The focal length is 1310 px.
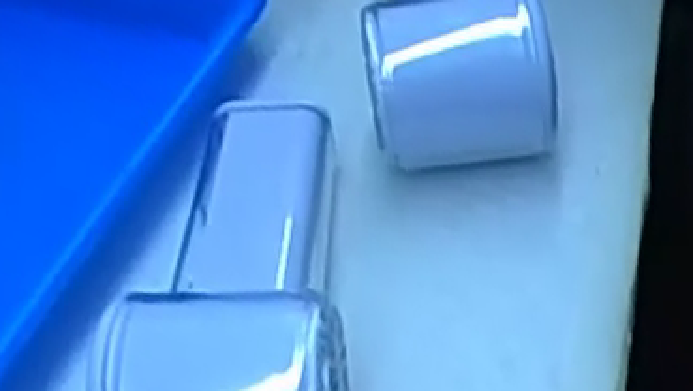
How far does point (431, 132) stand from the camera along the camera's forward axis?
0.432 meters

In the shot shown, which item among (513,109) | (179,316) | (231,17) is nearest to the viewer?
(179,316)

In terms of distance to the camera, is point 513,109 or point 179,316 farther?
point 513,109

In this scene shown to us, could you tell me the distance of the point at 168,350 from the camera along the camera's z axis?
0.351 m

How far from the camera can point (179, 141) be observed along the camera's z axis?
0.447m

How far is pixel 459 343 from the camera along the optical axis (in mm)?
391

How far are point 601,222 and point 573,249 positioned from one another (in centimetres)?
1.5

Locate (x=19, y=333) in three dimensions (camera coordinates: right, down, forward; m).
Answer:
(-0.101, 0.043, 0.423)

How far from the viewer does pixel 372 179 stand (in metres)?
0.441

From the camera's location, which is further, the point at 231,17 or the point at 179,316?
the point at 231,17

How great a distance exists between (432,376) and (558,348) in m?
0.038

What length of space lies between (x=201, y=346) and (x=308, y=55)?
0.621 feet

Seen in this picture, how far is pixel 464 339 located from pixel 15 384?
0.450 feet

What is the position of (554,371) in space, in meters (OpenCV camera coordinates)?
(0.061, 0.051, 0.378)

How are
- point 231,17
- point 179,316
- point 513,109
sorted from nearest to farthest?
1. point 179,316
2. point 513,109
3. point 231,17

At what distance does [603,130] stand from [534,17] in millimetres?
52

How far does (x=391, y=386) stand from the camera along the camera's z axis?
384mm

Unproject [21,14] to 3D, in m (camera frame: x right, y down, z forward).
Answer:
(-0.127, -0.072, 0.543)

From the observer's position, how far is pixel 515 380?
37.8cm

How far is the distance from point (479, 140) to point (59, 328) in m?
0.146

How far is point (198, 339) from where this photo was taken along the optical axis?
35.1 cm

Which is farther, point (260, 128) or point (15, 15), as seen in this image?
point (15, 15)

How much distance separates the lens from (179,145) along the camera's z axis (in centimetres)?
44.5
